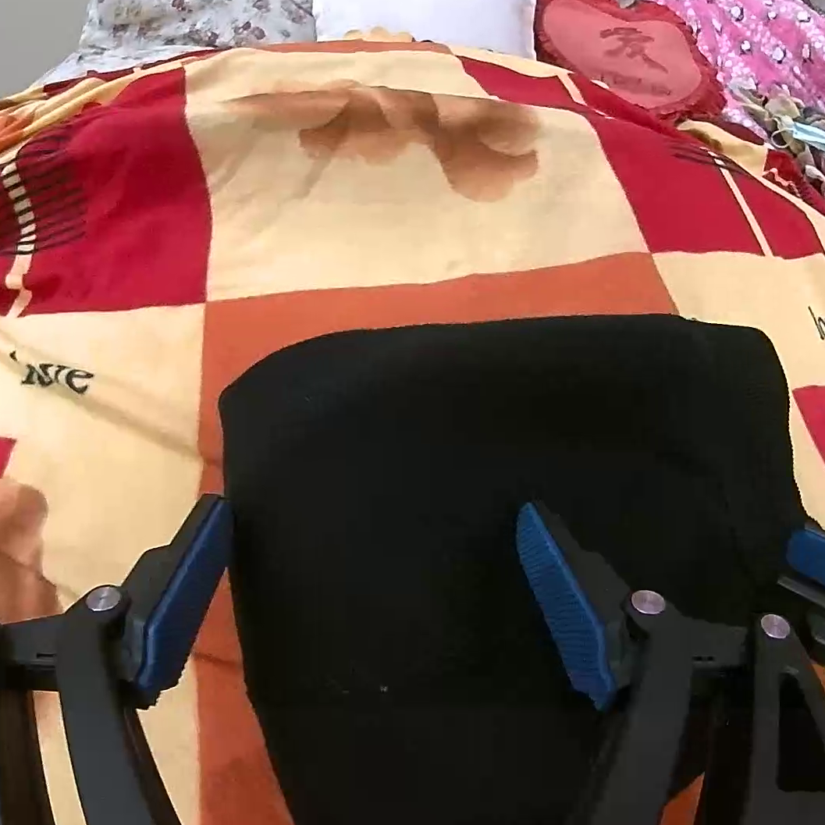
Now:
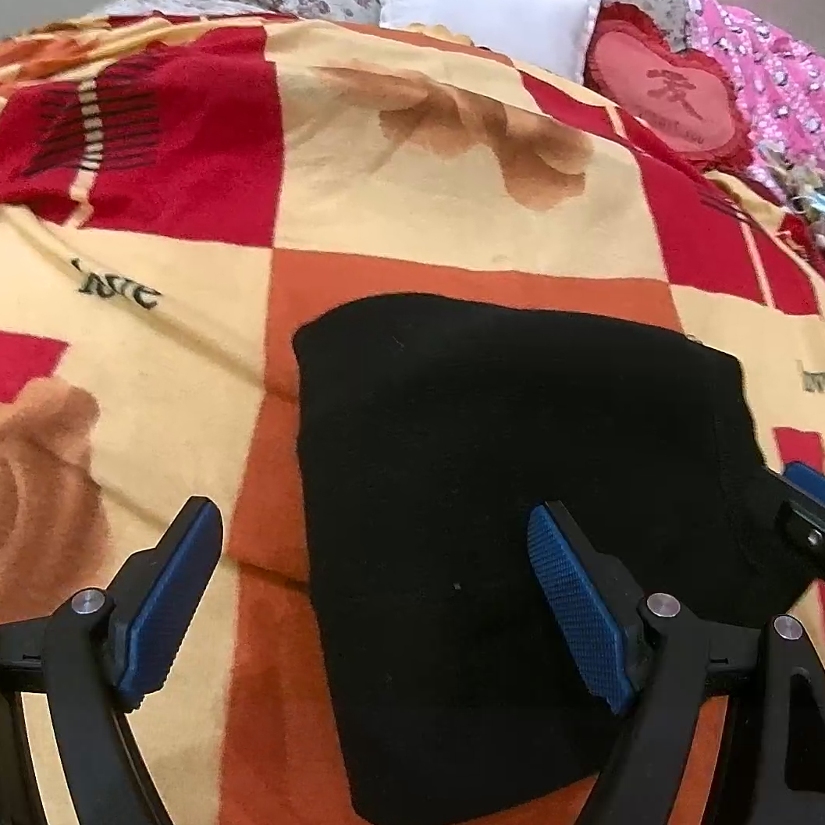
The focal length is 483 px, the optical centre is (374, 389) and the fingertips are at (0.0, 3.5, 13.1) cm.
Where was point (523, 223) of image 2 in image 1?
[474, 219]
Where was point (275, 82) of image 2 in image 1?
[187, 125]
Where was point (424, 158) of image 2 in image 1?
[355, 170]
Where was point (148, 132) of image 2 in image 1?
[74, 203]
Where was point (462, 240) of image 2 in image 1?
[409, 251]
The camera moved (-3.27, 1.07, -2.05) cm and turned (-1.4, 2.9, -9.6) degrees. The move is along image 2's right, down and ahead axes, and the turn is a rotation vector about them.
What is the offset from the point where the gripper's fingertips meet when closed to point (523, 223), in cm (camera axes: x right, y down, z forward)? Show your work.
Same point in image 1: (474, 219)
Lens distortion: too large to triangulate
Estimated depth ≈ 27.2 cm
Right of the camera ≈ 9.0 cm
Down from the camera ≈ -10.1 cm
Offset = (right, down, depth) - fingertips = (9.0, -10.1, 27.2) - (0.0, 3.5, 13.1) = (9.0, -13.6, 14.1) cm
Would the fingertips close on that exact spot? no
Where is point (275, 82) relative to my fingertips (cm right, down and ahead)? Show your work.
Same point in image 1: (187, 125)
Lens distortion: too large to triangulate
Estimated depth ≈ 24.3 cm
Right of the camera ≈ -5.9 cm
Down from the camera ≈ -18.4 cm
Offset = (right, down, depth) - fingertips = (-5.9, -18.4, 24.3) - (0.0, 3.5, 13.1) = (-5.9, -21.9, 11.2) cm
Would the fingertips close on that exact spot? no
